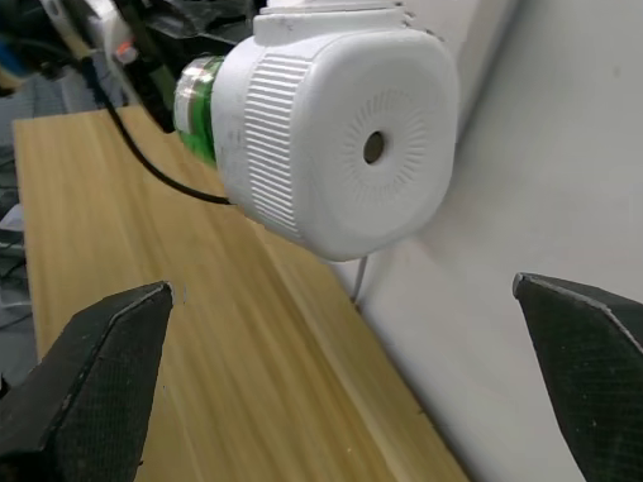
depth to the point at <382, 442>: 409 mm.
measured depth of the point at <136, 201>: 572 mm.
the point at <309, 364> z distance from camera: 451 mm.
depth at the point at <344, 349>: 471 mm.
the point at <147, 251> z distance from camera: 519 mm.
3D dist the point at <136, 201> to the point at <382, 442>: 379 mm.
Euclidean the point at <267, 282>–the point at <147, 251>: 133 mm.
